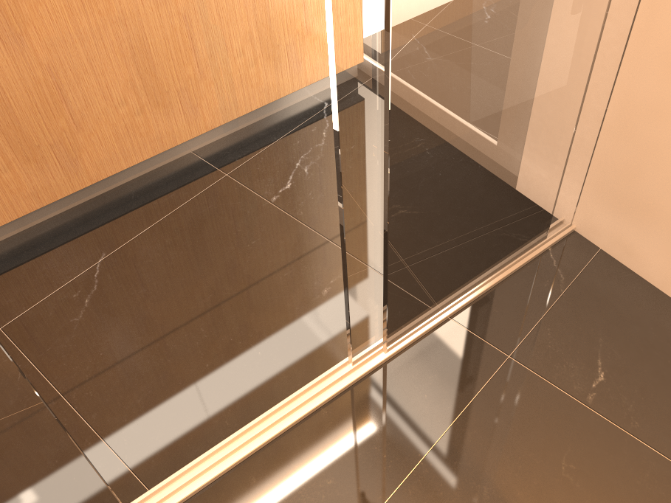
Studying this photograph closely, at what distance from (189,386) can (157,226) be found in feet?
2.39

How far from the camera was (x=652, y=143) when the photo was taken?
1.91 metres

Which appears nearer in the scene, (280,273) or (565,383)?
(565,383)

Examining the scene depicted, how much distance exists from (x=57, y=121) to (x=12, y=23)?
37 centimetres

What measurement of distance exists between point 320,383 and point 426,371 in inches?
12.8

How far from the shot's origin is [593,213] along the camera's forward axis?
225 centimetres

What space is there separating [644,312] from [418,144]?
1111mm

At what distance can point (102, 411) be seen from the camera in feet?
6.47

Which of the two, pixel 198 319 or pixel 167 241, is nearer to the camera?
pixel 198 319

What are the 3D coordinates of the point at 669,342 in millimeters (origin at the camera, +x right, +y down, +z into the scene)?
(1042, 284, 2030)

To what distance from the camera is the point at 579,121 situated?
191 centimetres

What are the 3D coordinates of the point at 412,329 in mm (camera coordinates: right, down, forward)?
(240, 244, 2048)

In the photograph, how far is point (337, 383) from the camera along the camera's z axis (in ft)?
6.51

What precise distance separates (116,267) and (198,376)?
59 cm

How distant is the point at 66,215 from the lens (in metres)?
2.55

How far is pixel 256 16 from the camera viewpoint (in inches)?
98.8

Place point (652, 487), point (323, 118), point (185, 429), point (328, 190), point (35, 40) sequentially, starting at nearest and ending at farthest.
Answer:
point (652, 487)
point (185, 429)
point (35, 40)
point (328, 190)
point (323, 118)

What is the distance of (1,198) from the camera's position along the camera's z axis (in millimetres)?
2316

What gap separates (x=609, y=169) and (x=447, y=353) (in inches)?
31.2

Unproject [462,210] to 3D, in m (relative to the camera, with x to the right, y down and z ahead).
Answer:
(0.35, -0.11, 1.80)

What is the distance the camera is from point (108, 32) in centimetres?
220

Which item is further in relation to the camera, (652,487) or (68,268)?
(68,268)

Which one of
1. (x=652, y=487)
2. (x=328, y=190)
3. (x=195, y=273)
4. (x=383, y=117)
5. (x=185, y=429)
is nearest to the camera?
(x=383, y=117)
